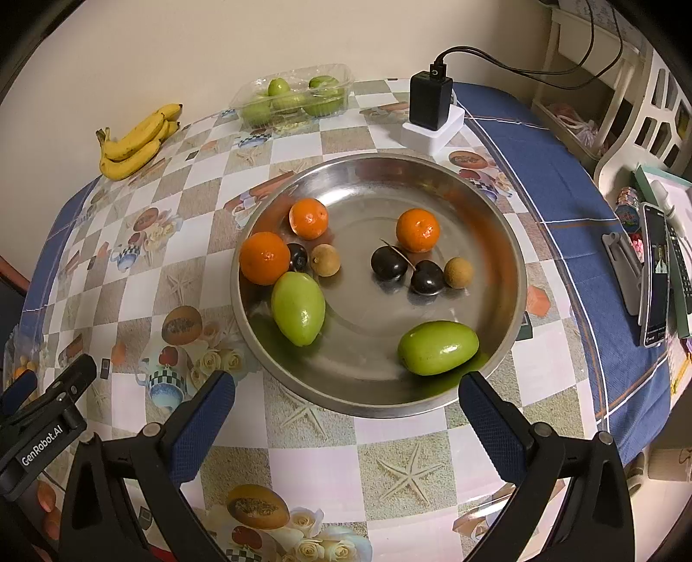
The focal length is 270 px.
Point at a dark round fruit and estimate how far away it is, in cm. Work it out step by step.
Position in the image: (388, 264)
Opposite edges: (374, 251), (400, 276)
Size in the image = √((400 − 374)² + (276 − 251)²) = 36 px
Physical size ≈ 2.8 cm
Depth = focal length × physical size ÷ size in the image = 270 × 2.8 ÷ 36 = 21.0 cm
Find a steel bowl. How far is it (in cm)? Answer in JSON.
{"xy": [351, 371], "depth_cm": 18.9}
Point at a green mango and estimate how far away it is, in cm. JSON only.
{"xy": [433, 348], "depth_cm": 15.8}
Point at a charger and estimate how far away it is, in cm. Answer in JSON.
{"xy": [431, 88], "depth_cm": 20.6}
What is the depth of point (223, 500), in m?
0.15
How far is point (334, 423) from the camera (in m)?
0.17
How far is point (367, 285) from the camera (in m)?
0.22
